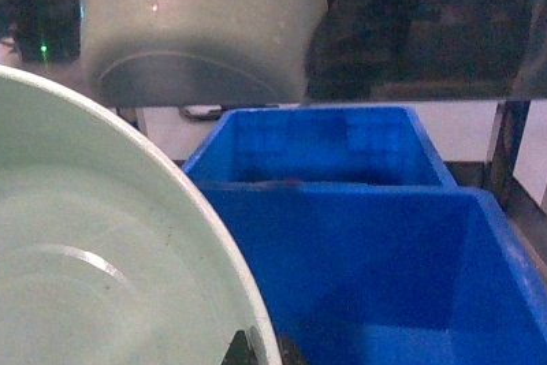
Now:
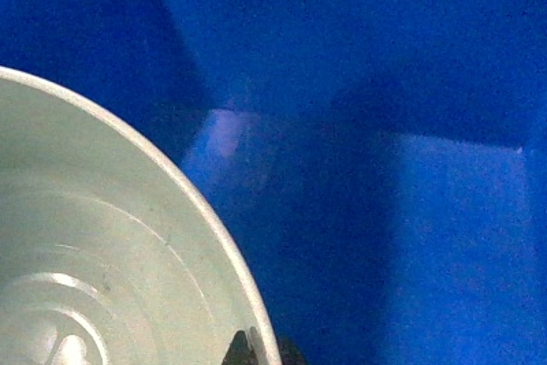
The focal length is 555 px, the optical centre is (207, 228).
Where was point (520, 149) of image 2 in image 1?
[446, 332]
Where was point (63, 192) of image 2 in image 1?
moved
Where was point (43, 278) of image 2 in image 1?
moved
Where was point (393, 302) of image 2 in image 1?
out of view
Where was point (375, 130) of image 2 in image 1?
[346, 323]
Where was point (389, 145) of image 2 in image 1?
[357, 333]
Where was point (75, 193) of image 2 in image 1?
moved
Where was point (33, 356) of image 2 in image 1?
moved
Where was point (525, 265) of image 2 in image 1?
out of view
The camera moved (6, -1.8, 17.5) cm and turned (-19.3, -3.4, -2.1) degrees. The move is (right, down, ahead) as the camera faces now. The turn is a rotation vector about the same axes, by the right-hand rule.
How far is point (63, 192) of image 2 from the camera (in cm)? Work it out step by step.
Match in image 1: it moved, so can't triangulate
Depth by eye ≈ 11.8 cm
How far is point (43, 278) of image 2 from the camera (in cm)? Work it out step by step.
Match in image 1: it moved, so can't triangulate
Depth by eye ≈ 12.7 cm
